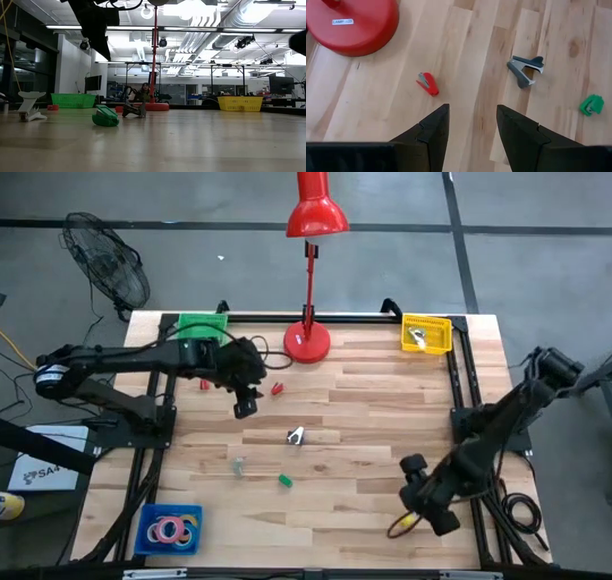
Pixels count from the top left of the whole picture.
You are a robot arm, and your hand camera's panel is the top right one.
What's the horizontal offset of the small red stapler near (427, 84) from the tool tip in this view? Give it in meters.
Left by 0.063 m.
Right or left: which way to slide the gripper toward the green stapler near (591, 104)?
Right.
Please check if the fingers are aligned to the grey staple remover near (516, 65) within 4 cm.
No.
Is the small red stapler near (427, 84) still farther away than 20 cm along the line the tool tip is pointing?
No.
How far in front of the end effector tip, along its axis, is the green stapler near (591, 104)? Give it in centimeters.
12.8 cm.
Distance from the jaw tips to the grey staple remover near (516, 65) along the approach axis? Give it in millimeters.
159 mm.
